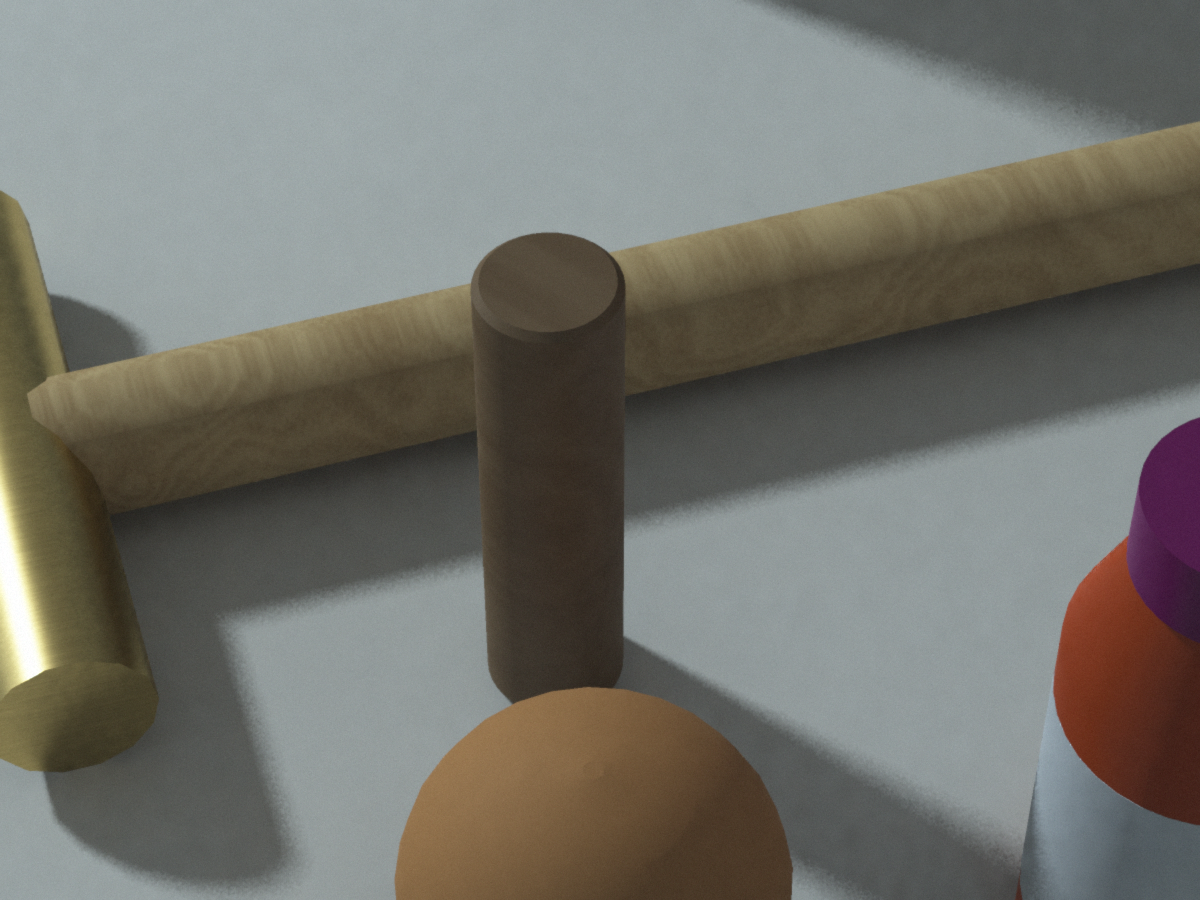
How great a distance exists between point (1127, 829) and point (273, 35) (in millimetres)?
267

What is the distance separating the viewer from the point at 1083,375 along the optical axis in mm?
561

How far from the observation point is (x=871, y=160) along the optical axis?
0.597m

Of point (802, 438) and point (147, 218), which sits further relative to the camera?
point (147, 218)

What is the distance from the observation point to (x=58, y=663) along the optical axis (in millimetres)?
486

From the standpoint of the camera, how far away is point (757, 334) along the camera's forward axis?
546mm

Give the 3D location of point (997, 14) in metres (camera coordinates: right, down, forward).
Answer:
(0.077, -0.085, 0.624)

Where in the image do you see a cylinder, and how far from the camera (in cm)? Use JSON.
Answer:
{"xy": [551, 461], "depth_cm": 46.5}

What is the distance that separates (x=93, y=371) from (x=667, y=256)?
9.9cm

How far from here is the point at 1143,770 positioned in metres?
0.420

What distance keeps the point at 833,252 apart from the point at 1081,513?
0.200ft

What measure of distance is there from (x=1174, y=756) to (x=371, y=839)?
0.138m

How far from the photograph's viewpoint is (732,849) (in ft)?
1.436

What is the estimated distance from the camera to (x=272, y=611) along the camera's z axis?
0.527 m

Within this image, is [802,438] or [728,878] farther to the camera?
[802,438]

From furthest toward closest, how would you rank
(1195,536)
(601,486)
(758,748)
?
(758,748)
(601,486)
(1195,536)

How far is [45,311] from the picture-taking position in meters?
0.545

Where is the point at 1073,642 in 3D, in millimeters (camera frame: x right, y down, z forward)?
(63, 26, 428)
